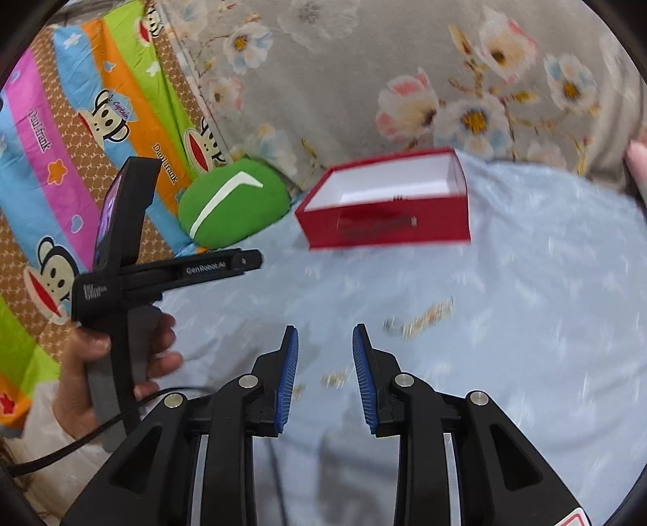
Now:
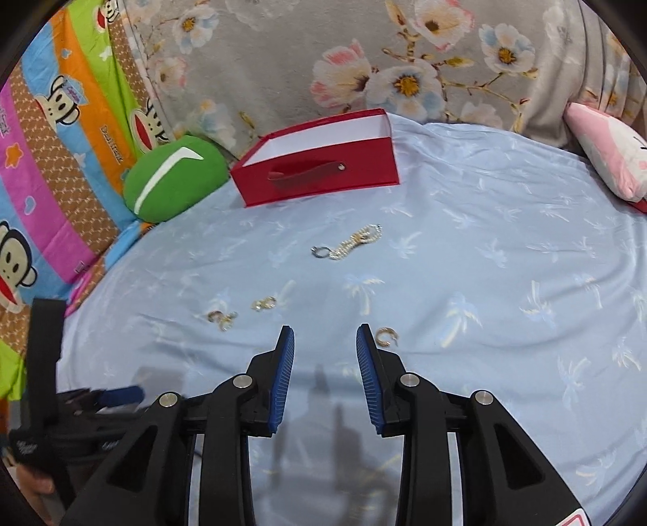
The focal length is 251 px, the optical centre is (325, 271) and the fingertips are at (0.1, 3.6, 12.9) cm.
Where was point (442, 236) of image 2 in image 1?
[512, 318]
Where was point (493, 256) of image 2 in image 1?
[556, 344]
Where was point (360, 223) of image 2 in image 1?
[433, 296]
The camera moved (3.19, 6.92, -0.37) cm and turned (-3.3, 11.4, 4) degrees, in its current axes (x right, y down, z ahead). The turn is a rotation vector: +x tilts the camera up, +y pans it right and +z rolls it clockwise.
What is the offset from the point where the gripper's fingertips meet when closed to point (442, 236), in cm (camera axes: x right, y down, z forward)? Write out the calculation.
In image 1: (512, 318)
Lens distortion: too large to triangulate
Depth ≈ 27.7 cm
Right of the camera ≈ 14.2 cm
Down from the camera ≈ -4.2 cm
Offset = (right, down, depth) - fingertips = (14.2, -4.2, 27.7) - (0.1, 3.6, 12.9) = (14.1, -7.8, 14.8) cm
Would closing now pinch that exact spot? no
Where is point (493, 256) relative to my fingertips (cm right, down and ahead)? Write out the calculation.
In image 1: (556, 344)
Lens distortion: too large to triangulate
Depth ≈ 23.1 cm
Right of the camera ≈ 18.5 cm
Down from the camera ≈ -1.7 cm
Offset = (right, down, depth) - fingertips = (18.5, -1.7, 23.1) - (0.1, 3.6, 12.9) = (18.4, -5.3, 10.2) cm
Would closing now pinch that exact spot? no
